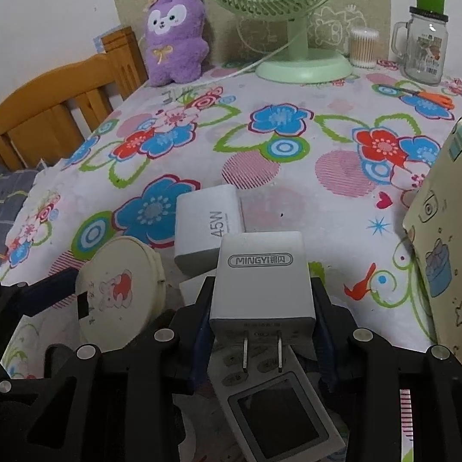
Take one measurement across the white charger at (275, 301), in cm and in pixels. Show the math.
Physical size ~ 3.8 cm
Endpoints: (212, 301), (313, 301)
Size in the image = 313 - 212 = 101 px
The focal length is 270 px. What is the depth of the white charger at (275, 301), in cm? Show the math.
Distance from the camera = focal length * physical size / size in the image = 270 * 3.8 / 101 = 10.2 cm
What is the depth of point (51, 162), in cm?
70.6
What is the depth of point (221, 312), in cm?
9.2
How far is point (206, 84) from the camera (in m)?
0.41
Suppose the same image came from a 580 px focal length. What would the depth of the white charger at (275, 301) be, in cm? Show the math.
Distance from the camera = focal length * physical size / size in the image = 580 * 3.8 / 101 = 21.8 cm
